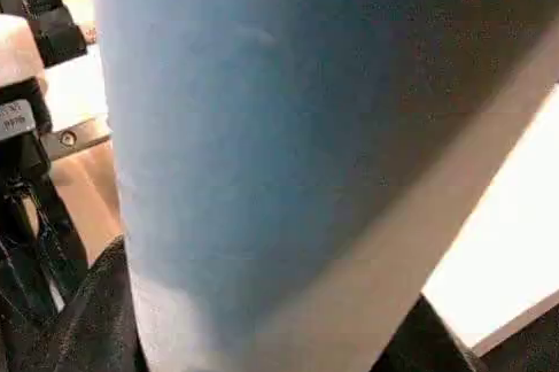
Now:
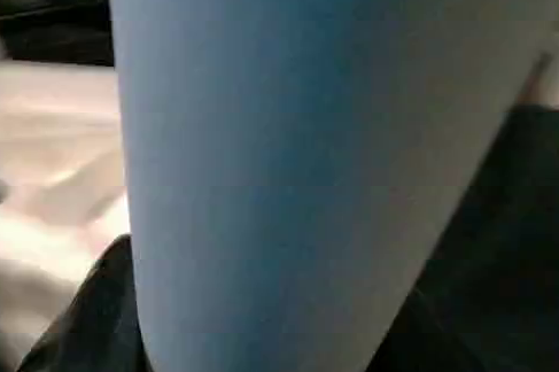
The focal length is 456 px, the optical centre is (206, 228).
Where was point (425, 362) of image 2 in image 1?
on the gripper
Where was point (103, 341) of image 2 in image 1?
on the gripper
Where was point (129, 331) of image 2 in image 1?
on the gripper
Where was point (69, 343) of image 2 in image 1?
on the gripper
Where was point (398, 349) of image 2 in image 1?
on the gripper
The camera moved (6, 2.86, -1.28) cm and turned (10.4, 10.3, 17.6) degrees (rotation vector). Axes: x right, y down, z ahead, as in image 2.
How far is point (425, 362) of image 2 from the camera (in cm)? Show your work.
In image 1: it moves with the camera, so can't triangulate
Estimated depth ≈ 6.8 cm
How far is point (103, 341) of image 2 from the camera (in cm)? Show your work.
In image 1: it moves with the camera, so can't triangulate
Estimated depth ≈ 6.7 cm
